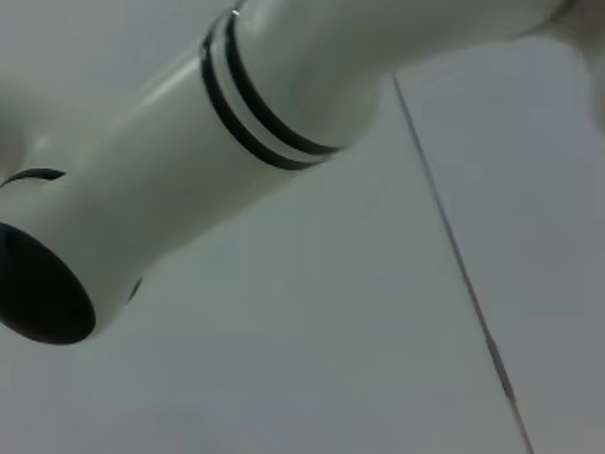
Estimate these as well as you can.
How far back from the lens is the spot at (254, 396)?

Looking through the camera, the spot at (254, 396) is about 84.0 cm away.

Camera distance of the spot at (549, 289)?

From the lens, the spot at (549, 289) is about 83.4 cm away.

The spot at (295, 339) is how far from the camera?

The z-distance from the camera to the spot at (295, 339) is 84.0 cm.

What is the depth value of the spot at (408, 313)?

From the lens, the spot at (408, 313) is about 83.7 cm away.

